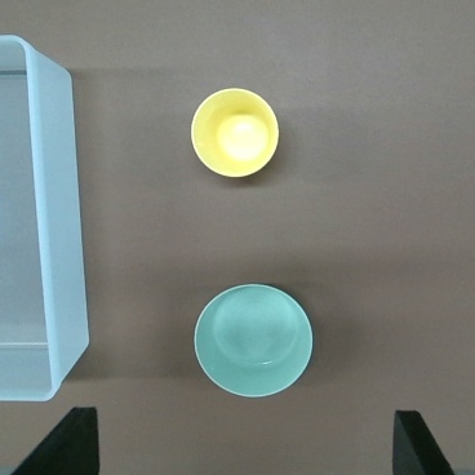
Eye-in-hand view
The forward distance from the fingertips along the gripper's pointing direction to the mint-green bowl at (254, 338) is 38.3 cm.
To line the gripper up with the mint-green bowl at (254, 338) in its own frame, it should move 1.8 cm left and 9.3 cm down.
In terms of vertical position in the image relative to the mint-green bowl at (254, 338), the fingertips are further down.
